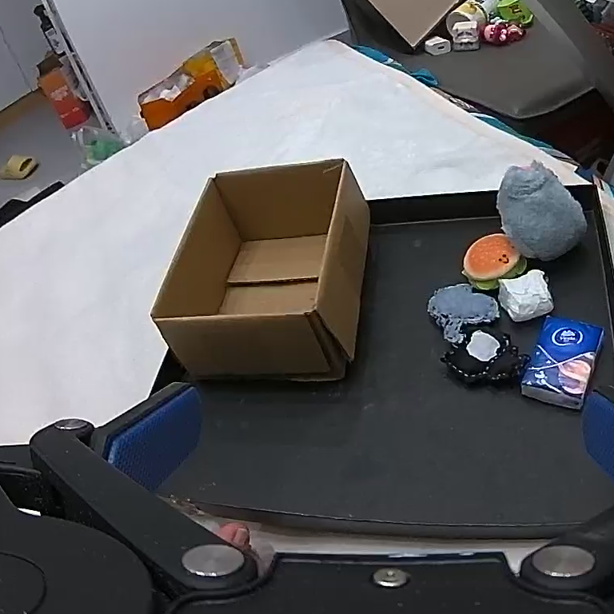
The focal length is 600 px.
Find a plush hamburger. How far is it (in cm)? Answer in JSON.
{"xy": [492, 257], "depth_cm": 54.0}
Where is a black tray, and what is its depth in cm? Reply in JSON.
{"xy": [394, 448], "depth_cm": 45.5}
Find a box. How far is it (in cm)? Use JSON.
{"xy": [261, 289], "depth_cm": 60.5}
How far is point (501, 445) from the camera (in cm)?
43.7
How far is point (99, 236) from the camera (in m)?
0.781
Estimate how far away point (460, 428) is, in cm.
45.6
